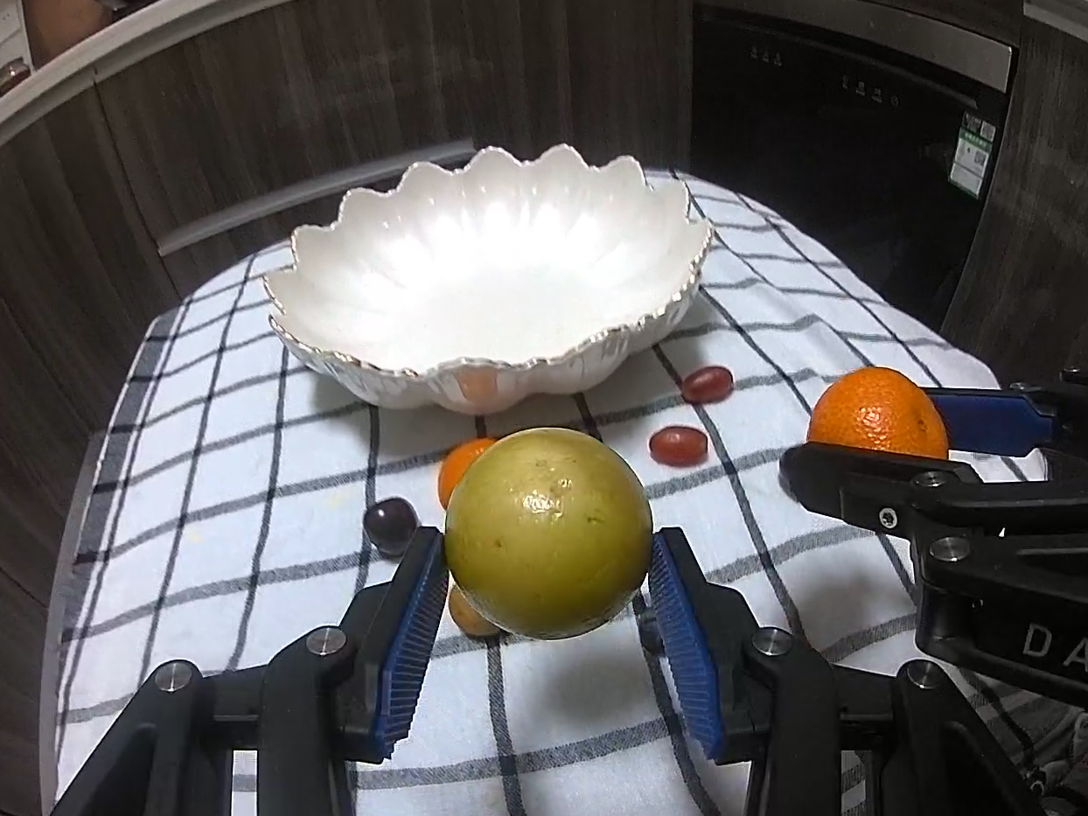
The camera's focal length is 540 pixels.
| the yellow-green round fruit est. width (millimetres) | 44 |
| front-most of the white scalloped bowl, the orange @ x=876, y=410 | orange |
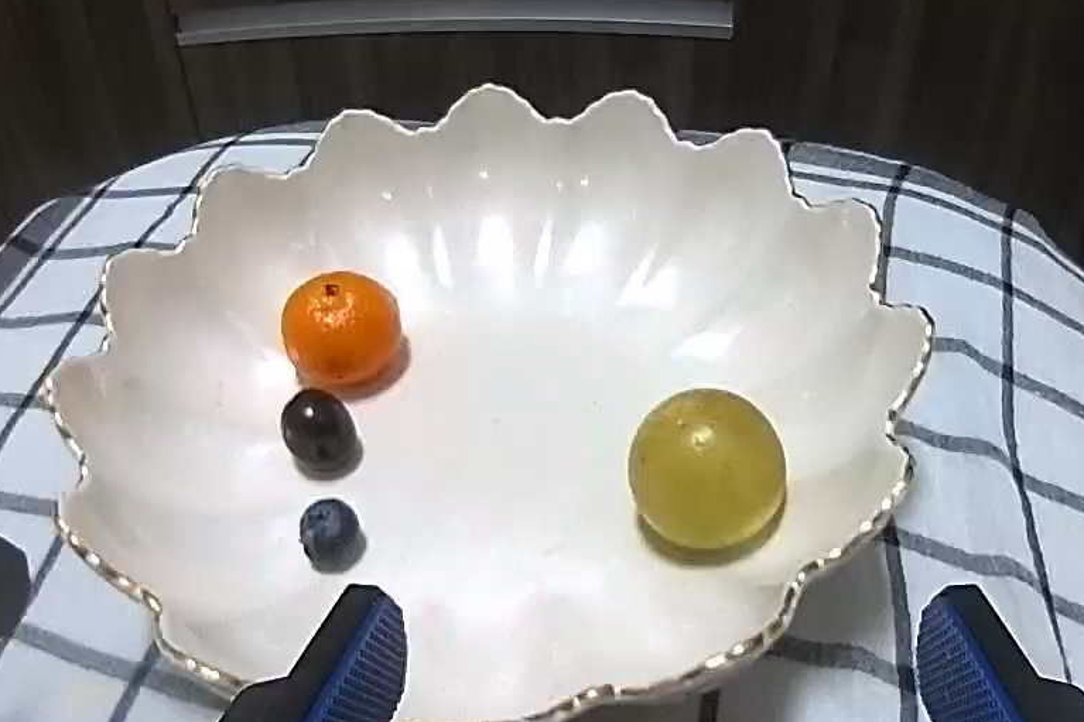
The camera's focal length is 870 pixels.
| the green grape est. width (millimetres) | 45 |
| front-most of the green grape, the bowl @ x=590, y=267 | green grape |
